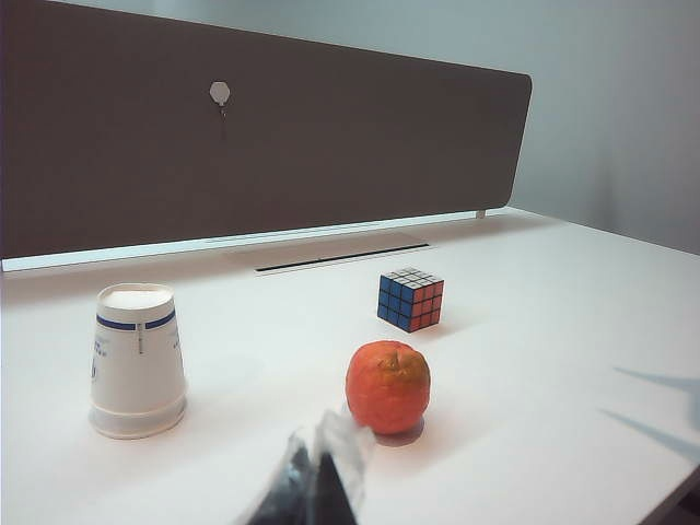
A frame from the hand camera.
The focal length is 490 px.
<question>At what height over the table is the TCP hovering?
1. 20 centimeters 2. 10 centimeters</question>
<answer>1</answer>
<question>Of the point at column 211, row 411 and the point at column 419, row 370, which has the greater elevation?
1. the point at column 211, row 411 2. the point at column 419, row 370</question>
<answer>2</answer>
